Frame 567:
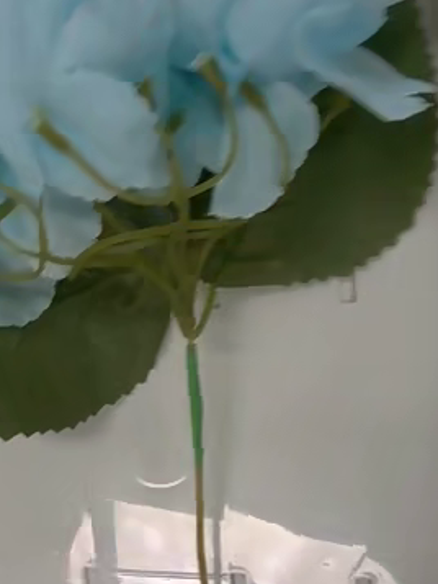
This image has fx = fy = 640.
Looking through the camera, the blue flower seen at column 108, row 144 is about 15.3 cm away.
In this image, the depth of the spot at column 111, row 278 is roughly 22.5 cm.
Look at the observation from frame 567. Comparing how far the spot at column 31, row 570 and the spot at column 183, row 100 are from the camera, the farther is the spot at column 31, row 570.
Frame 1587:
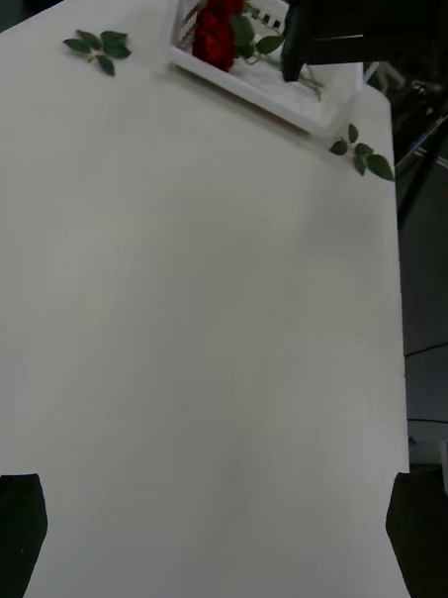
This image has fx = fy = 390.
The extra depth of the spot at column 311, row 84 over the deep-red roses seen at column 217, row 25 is 19.8 cm.
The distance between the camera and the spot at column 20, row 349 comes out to 34.7 cm.
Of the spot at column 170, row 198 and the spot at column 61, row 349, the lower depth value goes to the spot at column 61, row 349.
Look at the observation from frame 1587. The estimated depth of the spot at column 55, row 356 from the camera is 35.6 cm.
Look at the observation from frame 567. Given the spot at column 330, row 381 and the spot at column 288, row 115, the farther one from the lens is the spot at column 330, row 381.
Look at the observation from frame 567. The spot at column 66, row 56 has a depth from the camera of 14.6 cm.
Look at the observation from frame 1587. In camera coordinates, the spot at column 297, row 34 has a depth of 27.9 cm.
